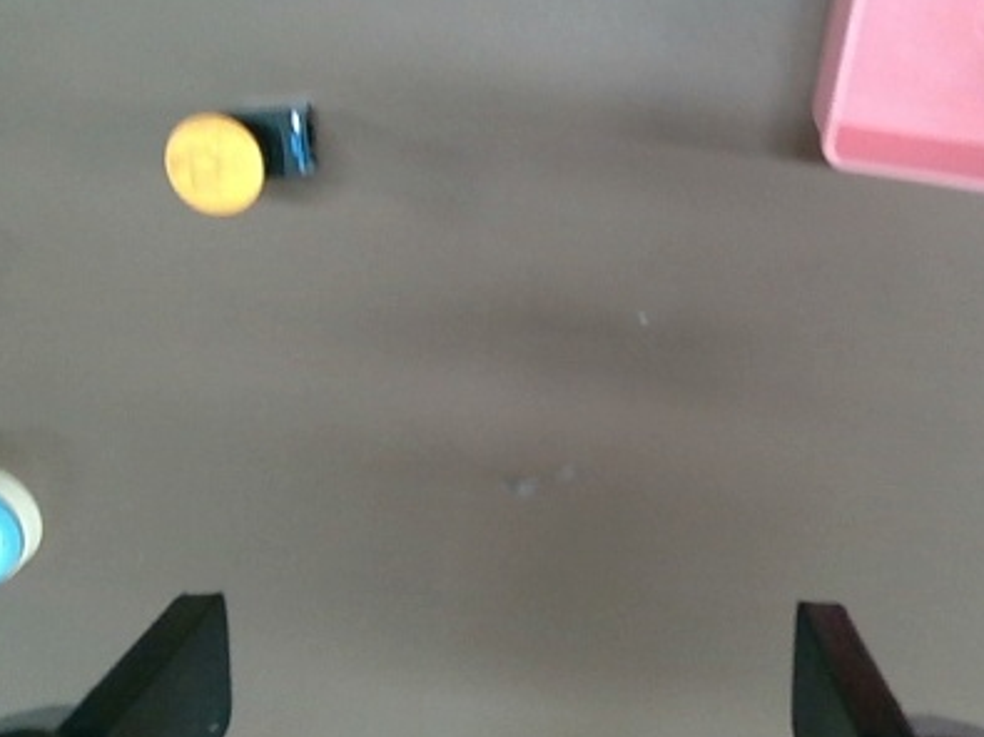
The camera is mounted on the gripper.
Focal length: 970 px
<question>Is less or more of the yellow button at pixel (x=215, y=165) found on the photo's left half than on its right half?</question>
<answer>more</answer>
<question>To slide the yellow button at pixel (x=215, y=165) toward the centre of the photo, which side of it should I push, left or right?</question>
<answer>left</answer>
